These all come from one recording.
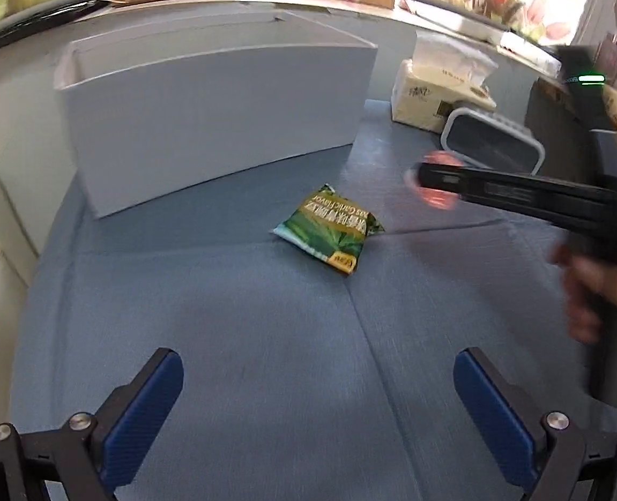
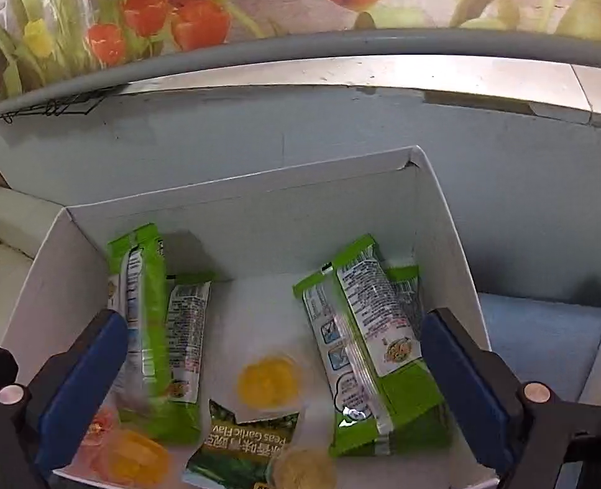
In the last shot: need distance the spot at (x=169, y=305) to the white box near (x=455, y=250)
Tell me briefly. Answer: Around 24.2 cm.
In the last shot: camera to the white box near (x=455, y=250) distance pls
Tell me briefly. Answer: The white box near (x=455, y=250) sits about 19.1 cm away.
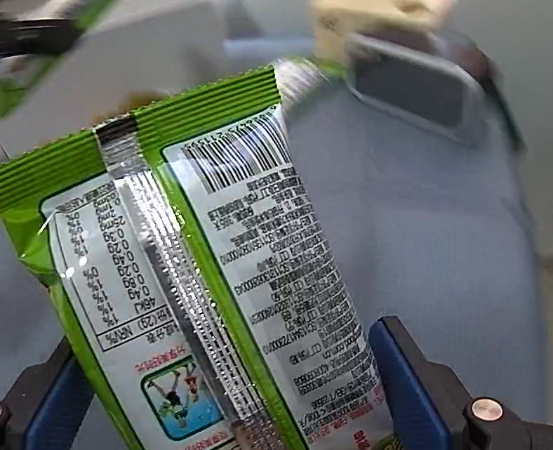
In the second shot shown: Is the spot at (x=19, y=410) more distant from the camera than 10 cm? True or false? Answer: false
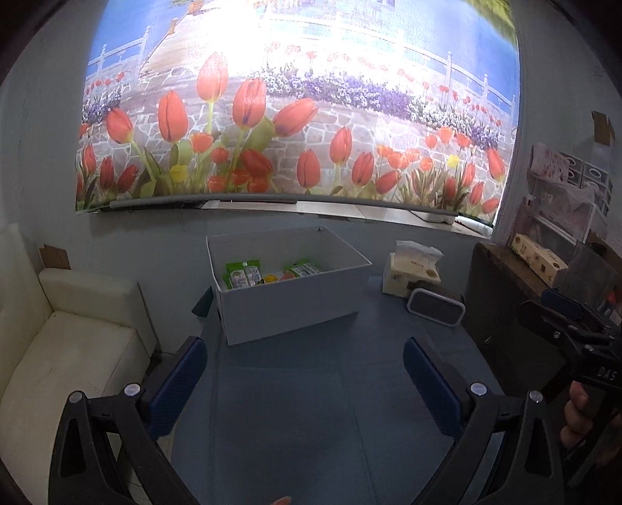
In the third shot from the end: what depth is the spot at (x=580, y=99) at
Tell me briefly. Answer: About 22.8 cm.
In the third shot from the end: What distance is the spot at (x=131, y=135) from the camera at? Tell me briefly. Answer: That's 44.5 cm.
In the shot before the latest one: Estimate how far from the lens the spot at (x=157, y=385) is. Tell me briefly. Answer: Around 8.1 cm.
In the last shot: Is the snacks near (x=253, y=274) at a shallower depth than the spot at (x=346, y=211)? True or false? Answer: true
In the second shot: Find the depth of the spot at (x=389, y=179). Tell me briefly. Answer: That's 25.5 cm.
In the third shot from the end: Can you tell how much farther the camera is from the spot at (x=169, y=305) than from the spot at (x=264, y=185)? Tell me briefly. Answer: Around 6.2 cm, I think.
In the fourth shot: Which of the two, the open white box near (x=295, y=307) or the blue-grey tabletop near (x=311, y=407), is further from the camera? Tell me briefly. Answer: The open white box is the farther one.
